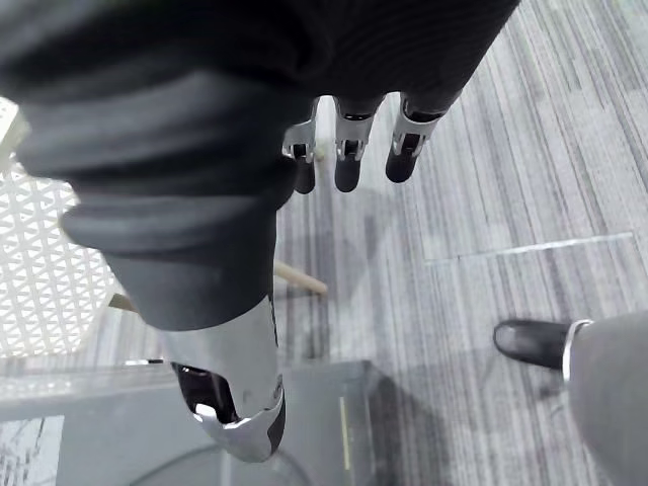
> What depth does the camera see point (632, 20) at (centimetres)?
54.6
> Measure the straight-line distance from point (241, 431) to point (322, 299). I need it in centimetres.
60.6
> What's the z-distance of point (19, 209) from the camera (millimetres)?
215
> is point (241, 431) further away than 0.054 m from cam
Yes
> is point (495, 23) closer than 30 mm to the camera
No
